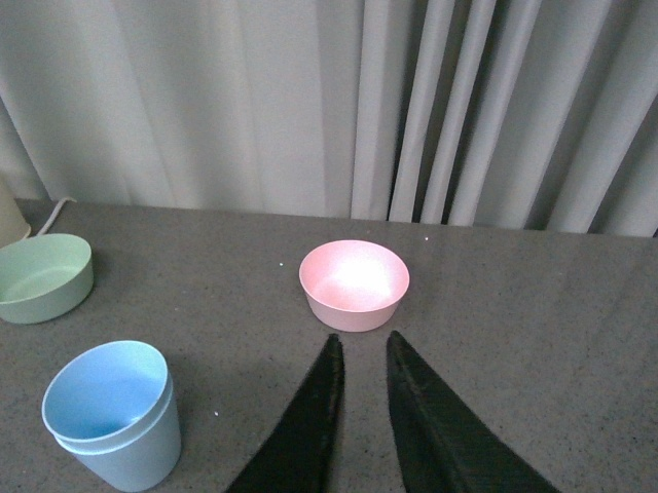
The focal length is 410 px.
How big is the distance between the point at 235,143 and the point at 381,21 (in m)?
0.251

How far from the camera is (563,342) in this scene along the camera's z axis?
0.428 m

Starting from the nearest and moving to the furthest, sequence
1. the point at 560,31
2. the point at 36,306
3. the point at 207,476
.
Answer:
the point at 207,476 → the point at 36,306 → the point at 560,31

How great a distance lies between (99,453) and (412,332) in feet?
0.979

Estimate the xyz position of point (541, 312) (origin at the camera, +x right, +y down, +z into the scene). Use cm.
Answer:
(24.1, 7.0, 46.3)

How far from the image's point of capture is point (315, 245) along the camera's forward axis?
0.560 m

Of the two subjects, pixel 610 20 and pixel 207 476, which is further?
pixel 610 20

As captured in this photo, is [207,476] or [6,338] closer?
[207,476]

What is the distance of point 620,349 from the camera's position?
422mm

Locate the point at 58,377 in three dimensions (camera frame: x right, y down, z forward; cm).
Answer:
(-18.2, 8.5, 27.2)

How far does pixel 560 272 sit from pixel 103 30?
0.644m

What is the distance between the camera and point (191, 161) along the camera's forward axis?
1.966ft

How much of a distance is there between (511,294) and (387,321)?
6.40 inches

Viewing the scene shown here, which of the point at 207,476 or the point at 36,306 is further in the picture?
the point at 36,306

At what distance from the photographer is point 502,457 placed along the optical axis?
0.062 metres

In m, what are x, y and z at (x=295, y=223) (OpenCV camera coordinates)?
(-0.050, -0.041, 0.606)

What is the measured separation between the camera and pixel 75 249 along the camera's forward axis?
496 mm

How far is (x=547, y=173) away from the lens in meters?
0.577

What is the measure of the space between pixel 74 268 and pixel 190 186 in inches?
7.94

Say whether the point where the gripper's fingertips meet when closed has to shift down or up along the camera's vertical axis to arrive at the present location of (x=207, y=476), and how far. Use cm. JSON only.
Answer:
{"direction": "down", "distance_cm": 15.0}

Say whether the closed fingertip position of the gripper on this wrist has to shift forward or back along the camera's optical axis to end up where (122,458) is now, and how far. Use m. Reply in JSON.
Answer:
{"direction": "forward", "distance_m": 0.159}

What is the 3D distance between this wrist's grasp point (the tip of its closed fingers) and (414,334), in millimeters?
350

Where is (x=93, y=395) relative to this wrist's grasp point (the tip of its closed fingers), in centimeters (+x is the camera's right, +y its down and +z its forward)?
(-18.1, 8.4, 19.7)

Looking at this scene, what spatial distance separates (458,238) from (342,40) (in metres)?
0.303

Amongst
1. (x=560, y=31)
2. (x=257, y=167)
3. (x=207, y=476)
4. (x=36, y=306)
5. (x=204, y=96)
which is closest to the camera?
(x=207, y=476)

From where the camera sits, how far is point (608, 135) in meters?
0.512

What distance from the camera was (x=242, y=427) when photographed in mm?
345
